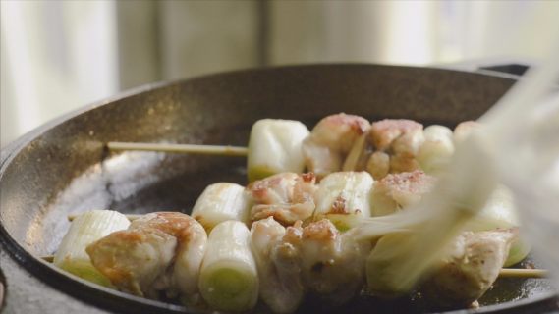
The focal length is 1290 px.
Based on the photo, the length of the white leek piece near (x=229, y=269) is estimated at 31 mm.
At full length, the bamboo skewer near (x=500, y=275) measures close to 175 mm.
The camera sees the grilled chicken piece near (x=153, y=254) at a depth of 428 mm.
The camera is separated from the white leek piece near (x=229, y=269) by 429 mm.
The depth of the chicken skewer near (x=277, y=262) is 432 mm.
The width of the chicken skewer near (x=277, y=262) is 30 mm.
